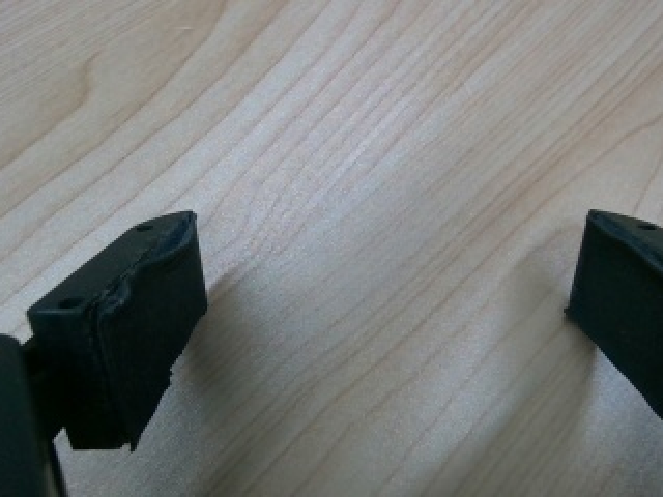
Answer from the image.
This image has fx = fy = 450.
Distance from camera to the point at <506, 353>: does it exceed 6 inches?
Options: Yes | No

No

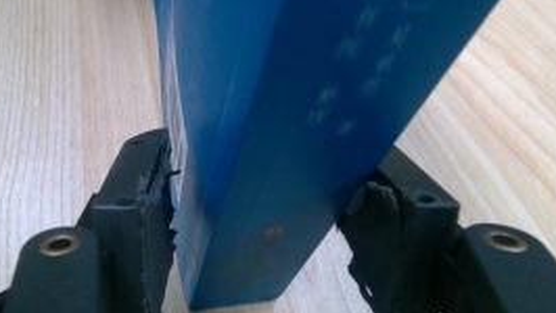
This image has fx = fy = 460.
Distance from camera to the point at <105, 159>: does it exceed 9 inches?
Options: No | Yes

No

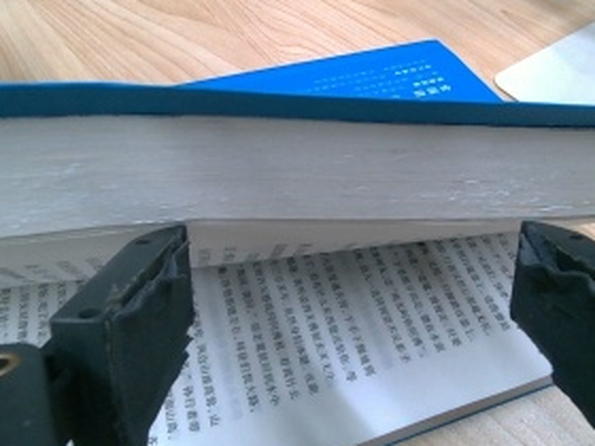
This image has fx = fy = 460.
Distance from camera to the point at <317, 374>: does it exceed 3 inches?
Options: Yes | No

Yes

